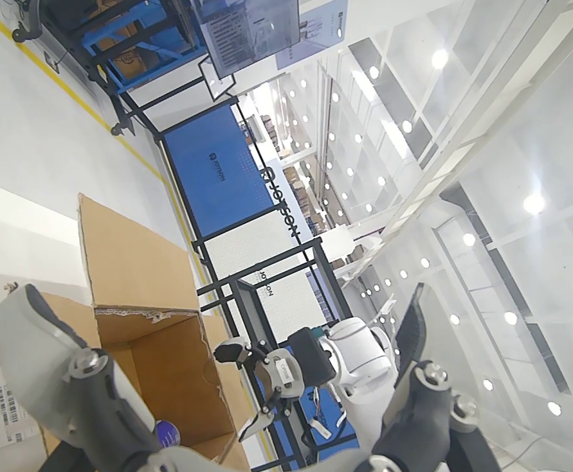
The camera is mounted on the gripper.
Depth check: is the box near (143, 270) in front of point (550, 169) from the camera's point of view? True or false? True.
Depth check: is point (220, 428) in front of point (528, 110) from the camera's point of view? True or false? True.
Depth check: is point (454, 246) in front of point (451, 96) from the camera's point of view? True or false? False.
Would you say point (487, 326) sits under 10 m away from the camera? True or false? True.
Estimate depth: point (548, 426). 4.74 m.
